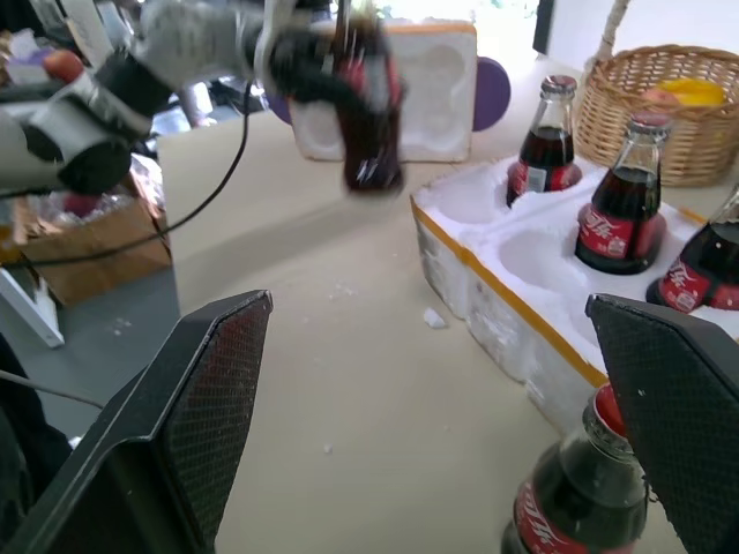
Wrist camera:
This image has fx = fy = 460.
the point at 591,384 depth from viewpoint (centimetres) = 26.5
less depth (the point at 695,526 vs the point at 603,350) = point at 695,526
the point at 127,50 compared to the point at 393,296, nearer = point at 127,50
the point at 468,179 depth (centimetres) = 41.5
